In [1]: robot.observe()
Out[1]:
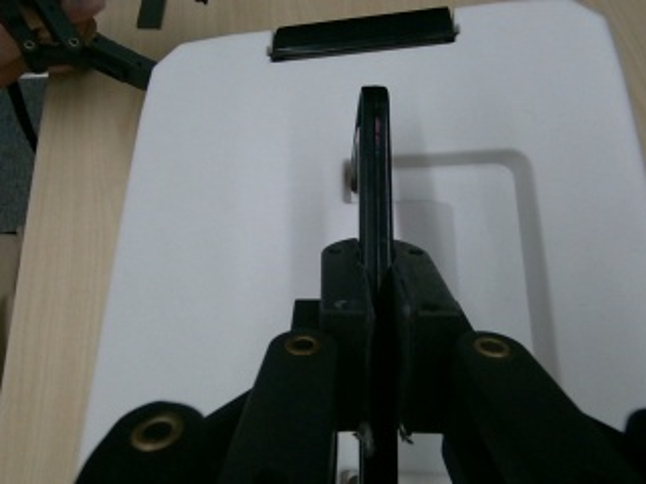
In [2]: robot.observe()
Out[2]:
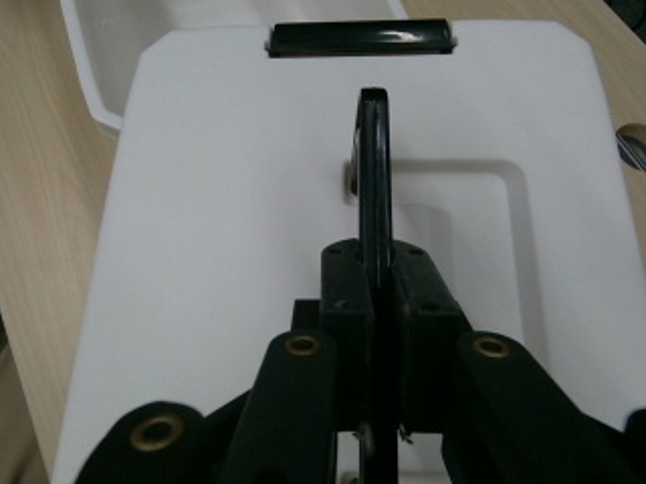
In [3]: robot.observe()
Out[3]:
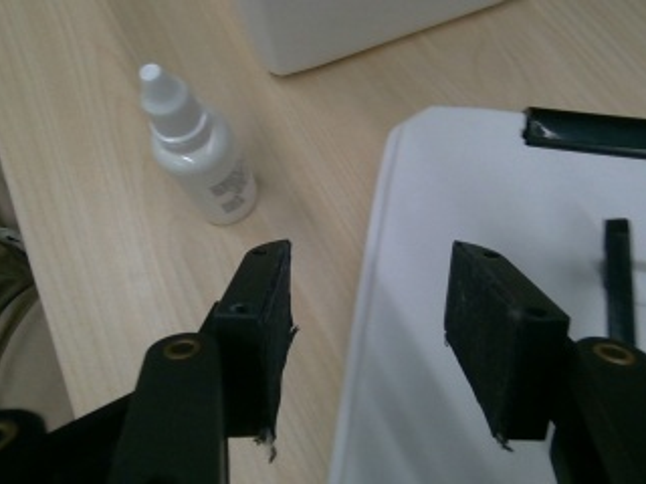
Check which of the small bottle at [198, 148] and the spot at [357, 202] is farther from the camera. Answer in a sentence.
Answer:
Checking the small bottle at [198, 148] against the spot at [357, 202], the farther from the camera turns out to be the spot at [357, 202].
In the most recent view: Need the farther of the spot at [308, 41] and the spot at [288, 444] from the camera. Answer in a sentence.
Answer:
Comparing how far the spot at [308, 41] and the spot at [288, 444] are from the camera, the farther is the spot at [308, 41].
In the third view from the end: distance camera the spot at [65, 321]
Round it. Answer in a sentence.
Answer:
The distance from the camera to the spot at [65, 321] comes out to 0.31 m.
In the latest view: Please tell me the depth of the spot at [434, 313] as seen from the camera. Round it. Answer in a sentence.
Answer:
The range from the camera to the spot at [434, 313] is 0.18 m.
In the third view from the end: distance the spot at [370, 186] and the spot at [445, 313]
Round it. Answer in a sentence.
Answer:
The vector from the spot at [370, 186] to the spot at [445, 313] has a length of 0.04 m.
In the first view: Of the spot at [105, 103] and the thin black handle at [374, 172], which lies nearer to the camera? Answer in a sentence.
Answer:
Weighing the spot at [105, 103] against the thin black handle at [374, 172] for camera distance, the nearer is the thin black handle at [374, 172].
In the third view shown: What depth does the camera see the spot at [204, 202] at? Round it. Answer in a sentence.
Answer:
The depth of the spot at [204, 202] is 0.18 m.
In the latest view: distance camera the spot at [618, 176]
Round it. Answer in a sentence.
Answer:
The spot at [618, 176] has a depth from the camera of 0.17 m.
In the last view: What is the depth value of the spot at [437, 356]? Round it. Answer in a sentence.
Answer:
The camera is separated from the spot at [437, 356] by 0.18 m.
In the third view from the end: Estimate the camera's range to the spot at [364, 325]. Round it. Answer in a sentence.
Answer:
The spot at [364, 325] appears at a camera distance of 0.08 m.
